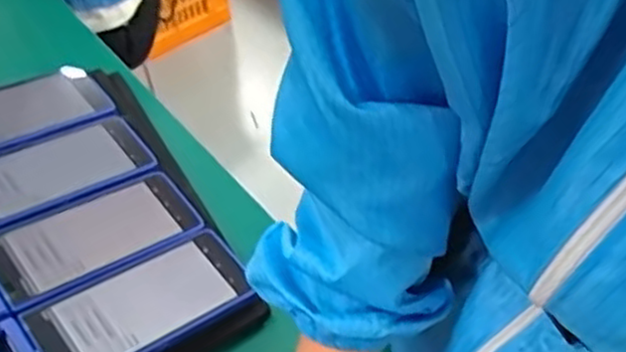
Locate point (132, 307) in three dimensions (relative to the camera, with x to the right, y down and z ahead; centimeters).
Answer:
(-13.5, 10.2, 55.8)

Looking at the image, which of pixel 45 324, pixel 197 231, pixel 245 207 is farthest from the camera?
pixel 245 207

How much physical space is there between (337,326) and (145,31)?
2.987 ft

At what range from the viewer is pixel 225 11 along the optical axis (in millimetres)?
1921

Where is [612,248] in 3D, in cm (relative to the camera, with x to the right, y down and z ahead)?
(9.9, 2.4, 22.5)

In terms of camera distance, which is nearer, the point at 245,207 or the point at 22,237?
the point at 22,237

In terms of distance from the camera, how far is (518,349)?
388mm

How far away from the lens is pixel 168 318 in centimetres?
55.0

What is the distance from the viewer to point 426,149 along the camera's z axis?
1.075 ft

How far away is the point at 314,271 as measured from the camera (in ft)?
1.255

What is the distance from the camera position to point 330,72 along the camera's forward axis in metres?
0.317

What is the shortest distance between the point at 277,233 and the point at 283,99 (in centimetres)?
9.2

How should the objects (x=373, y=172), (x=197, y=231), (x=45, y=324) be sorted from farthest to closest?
(x=197, y=231) > (x=45, y=324) > (x=373, y=172)

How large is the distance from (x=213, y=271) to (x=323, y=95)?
0.977 ft

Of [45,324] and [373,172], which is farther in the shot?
[45,324]

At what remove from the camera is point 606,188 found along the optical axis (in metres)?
0.217

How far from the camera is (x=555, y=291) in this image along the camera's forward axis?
25.4 centimetres

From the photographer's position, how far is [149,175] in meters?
0.654

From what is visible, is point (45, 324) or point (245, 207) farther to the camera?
point (245, 207)

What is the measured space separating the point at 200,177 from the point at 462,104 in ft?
1.608

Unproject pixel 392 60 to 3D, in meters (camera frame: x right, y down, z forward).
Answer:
(0.038, -0.053, 0.325)

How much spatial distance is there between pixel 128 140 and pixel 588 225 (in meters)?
0.535

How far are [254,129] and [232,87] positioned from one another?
5.56 inches
